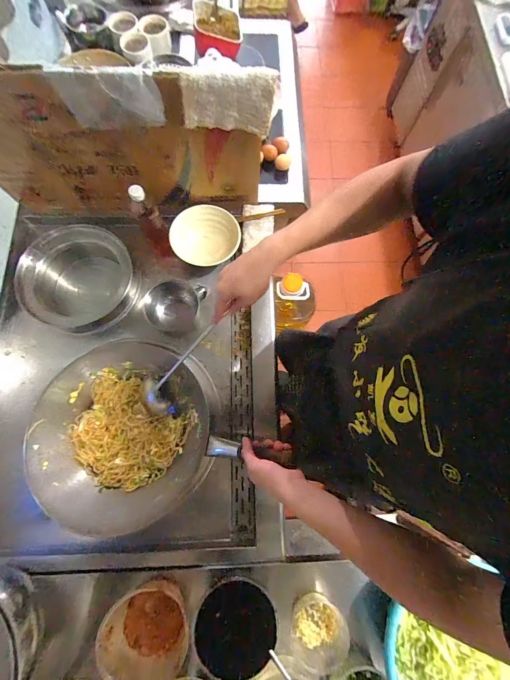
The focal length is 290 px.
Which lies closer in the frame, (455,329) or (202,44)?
(455,329)

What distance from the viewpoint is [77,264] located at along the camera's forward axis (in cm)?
90.2

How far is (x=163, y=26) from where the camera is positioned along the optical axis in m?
1.01

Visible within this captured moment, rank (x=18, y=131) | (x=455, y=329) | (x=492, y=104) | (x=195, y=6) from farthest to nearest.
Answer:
(x=492, y=104) > (x=195, y=6) > (x=18, y=131) > (x=455, y=329)

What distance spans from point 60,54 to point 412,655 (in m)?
1.99

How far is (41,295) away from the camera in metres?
0.82

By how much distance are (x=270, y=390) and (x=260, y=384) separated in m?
0.03

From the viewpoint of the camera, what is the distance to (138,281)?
0.91 metres

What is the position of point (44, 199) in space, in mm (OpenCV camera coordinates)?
(-625, -416, 863)

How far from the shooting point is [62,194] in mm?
850

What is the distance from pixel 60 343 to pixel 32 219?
39.8cm

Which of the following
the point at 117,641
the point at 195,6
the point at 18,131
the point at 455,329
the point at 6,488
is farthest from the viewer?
the point at 195,6

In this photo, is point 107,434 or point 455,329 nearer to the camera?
point 455,329

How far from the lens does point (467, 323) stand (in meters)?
0.42

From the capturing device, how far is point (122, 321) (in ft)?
2.93

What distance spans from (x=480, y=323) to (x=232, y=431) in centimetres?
59.2

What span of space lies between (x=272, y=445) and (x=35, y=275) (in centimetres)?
78.1

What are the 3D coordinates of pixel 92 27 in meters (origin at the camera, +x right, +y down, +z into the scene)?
(-0.552, -1.061, 0.988)

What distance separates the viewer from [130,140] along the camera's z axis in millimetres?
710

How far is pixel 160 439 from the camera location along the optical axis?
71.7cm

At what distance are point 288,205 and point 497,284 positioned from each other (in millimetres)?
698

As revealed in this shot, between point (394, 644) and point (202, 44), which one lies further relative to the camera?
point (202, 44)

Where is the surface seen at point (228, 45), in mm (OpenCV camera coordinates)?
(-90, -1009, 997)
